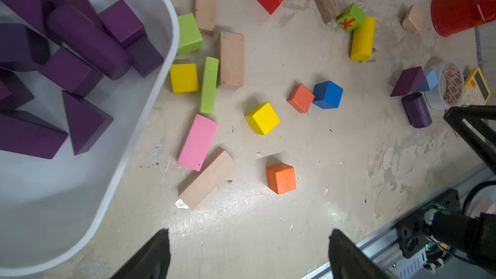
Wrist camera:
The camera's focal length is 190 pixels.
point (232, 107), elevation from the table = 0 inches
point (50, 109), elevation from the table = 0 inches
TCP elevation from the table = 6 inches
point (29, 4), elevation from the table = 1 inch
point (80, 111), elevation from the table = 1 inch
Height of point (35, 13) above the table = 1 inch
